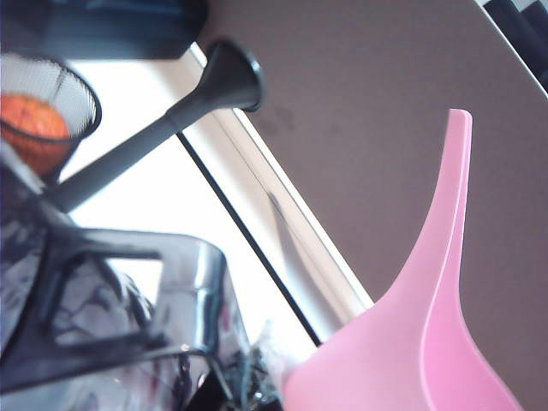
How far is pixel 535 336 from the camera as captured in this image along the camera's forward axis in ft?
1.545

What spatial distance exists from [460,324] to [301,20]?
40.3 centimetres

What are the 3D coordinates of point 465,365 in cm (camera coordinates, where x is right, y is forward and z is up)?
(17.7, 37.3, -15.3)

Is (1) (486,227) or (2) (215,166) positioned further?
(2) (215,166)

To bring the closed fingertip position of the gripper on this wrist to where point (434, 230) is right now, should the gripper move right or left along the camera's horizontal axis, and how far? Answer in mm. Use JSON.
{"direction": "right", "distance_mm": 138}

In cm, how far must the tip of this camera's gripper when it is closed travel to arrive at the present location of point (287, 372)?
38.2

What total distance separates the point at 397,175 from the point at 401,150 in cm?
3.3

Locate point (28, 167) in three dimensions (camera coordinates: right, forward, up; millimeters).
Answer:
(-200, 313, 29)

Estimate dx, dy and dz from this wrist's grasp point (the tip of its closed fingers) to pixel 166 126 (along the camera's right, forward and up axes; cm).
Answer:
(-6.4, 15.7, 8.8)

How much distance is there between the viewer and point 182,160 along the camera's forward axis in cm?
50.2

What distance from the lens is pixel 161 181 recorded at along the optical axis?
461mm

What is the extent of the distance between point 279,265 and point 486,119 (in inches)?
11.88

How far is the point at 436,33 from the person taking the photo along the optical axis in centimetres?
42.5

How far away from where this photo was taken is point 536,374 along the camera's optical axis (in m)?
0.484

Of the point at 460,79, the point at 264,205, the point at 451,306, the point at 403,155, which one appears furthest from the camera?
the point at 264,205

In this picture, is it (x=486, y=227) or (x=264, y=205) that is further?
(x=264, y=205)

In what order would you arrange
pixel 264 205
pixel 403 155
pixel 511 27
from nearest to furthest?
pixel 403 155 → pixel 264 205 → pixel 511 27

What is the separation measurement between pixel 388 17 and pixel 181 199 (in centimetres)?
31.9

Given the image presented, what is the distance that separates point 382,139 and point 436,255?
223 millimetres

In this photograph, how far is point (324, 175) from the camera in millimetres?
566

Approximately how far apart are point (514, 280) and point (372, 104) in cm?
27.3

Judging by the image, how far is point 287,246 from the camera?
0.555m

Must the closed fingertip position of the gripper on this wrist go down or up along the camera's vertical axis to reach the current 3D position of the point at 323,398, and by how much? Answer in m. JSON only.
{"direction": "down", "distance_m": 0.152}

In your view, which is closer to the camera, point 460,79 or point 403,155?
point 460,79

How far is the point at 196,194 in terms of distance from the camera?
48.7 centimetres

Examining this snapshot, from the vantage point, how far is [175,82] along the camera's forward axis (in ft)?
1.860

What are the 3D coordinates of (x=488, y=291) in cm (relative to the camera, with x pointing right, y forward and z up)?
(26.0, 48.6, -10.8)
